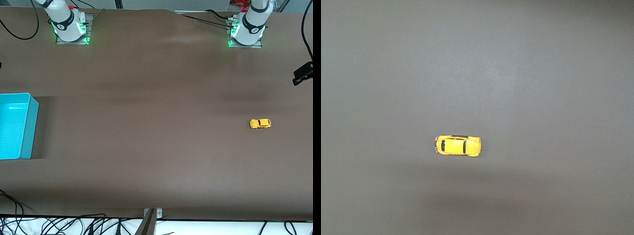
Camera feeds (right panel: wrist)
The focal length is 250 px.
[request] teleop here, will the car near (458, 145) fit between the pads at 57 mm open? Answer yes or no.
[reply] yes
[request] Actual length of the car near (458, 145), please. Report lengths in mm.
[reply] 107 mm
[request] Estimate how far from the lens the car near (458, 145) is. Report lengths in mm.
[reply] 564 mm
